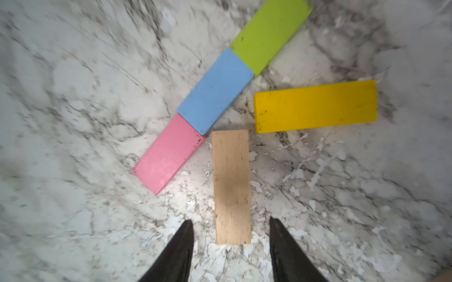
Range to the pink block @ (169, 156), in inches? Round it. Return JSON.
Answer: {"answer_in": 5}
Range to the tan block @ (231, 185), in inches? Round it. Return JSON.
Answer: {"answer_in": 5}
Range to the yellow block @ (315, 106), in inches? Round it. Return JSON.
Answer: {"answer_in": 5}
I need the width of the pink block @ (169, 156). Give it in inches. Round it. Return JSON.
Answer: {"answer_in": 1}
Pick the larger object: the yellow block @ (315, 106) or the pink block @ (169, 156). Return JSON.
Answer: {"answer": "yellow block"}
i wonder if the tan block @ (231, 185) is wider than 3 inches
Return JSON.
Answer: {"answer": false}
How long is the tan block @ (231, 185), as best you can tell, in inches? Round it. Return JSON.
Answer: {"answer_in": 3}
